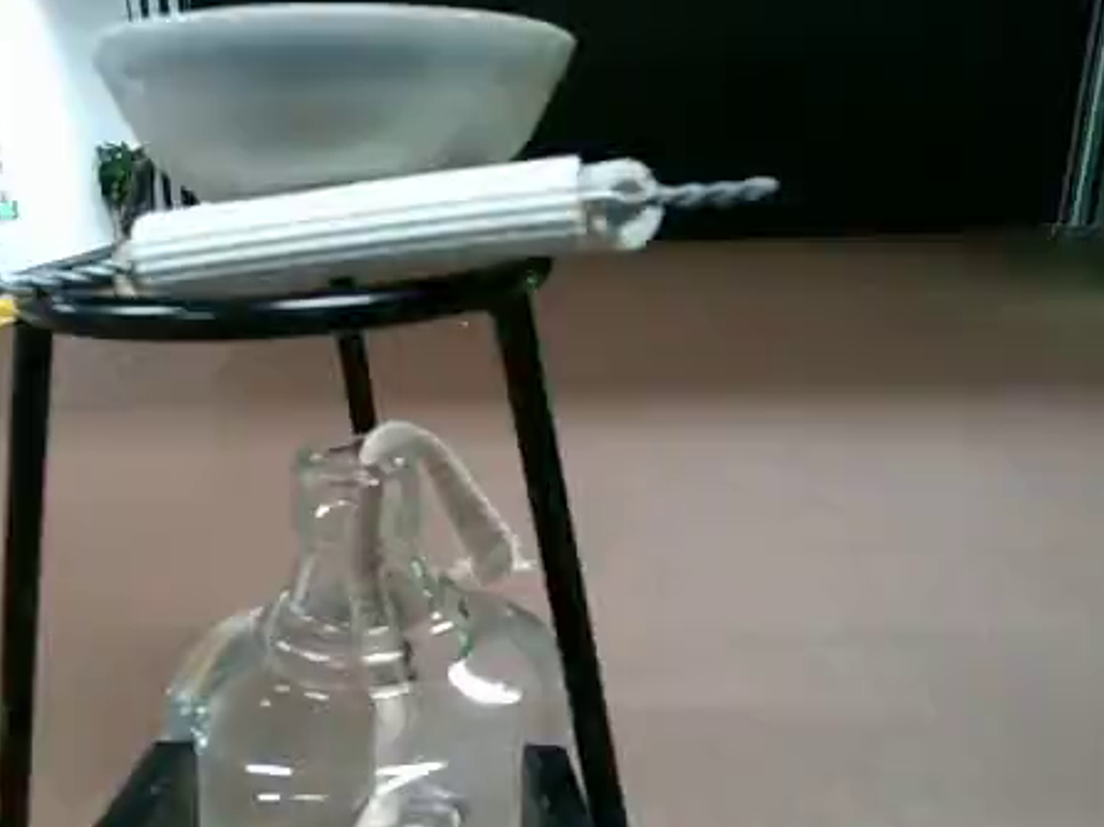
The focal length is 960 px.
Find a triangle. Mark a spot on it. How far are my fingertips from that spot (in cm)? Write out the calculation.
Where the fingertips would meet: pixel (362, 783), depth ~ 15.6 cm
Triangle: pixel (382, 226), depth ~ 11.5 cm
Ahead = object depth - fingertip depth = 11.5 - 15.6 = -4.1 cm
Right of the fingertips ~ 0.5 cm
Down from the fingertips ~ -8.0 cm
Straight-line distance = sqrt(ahead**2 + right**2 + down**2) = sqrt((-4.1)**2 + 0.5**2 + (-8.0)**2) = 9.0 cm
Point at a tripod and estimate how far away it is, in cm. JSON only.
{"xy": [283, 310], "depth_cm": 11.5}
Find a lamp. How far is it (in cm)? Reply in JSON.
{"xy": [357, 771], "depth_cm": 17.0}
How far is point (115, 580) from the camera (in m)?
0.342
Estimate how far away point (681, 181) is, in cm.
122.2
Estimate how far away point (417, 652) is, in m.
0.172
